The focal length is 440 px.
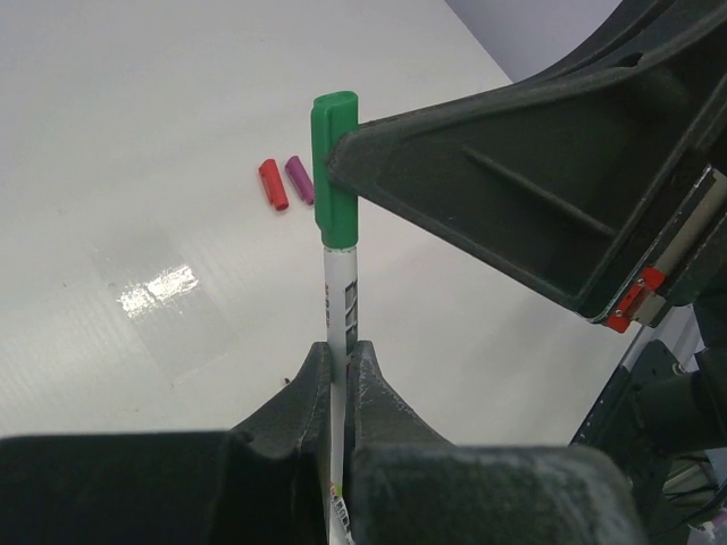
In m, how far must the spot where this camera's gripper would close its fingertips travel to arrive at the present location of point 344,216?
0.050

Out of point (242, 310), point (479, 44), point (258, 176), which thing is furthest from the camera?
point (479, 44)

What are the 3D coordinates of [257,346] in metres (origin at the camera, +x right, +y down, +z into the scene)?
(-0.072, 0.045, 0.284)

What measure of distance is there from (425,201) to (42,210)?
25.6cm

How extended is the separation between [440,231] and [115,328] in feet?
0.702

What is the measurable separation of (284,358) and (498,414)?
6.89 inches

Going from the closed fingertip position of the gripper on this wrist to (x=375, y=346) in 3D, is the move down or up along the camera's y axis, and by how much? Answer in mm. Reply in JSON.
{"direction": "down", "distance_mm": 27}

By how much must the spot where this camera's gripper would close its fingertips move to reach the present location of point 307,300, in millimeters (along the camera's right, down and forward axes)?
(-36, -8, 167)

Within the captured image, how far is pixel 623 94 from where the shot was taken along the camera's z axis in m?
0.116

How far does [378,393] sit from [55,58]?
1.176 feet

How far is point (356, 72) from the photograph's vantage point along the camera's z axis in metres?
0.458

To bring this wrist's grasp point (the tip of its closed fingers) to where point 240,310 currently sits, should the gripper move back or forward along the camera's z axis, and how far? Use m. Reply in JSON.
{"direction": "forward", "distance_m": 0.142}

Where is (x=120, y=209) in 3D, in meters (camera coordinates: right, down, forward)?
(-0.161, -0.043, 0.284)

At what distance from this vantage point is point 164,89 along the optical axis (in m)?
0.341

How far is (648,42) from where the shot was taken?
0.114m

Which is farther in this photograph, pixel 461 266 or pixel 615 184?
pixel 461 266

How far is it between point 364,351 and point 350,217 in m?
0.040

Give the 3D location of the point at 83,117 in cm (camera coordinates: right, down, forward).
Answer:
(-19.7, -10.9, 30.0)

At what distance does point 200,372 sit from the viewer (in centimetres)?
26.1

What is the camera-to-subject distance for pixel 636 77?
11.1 cm

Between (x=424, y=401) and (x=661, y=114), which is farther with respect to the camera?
(x=424, y=401)

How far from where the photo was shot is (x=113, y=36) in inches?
13.43

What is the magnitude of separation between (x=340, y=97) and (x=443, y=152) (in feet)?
0.100

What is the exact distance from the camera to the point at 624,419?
39.5 cm

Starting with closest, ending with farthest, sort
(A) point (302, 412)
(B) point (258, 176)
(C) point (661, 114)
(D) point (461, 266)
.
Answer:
(A) point (302, 412), (C) point (661, 114), (B) point (258, 176), (D) point (461, 266)

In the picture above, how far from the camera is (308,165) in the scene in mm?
373

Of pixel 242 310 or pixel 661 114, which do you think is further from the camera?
pixel 242 310
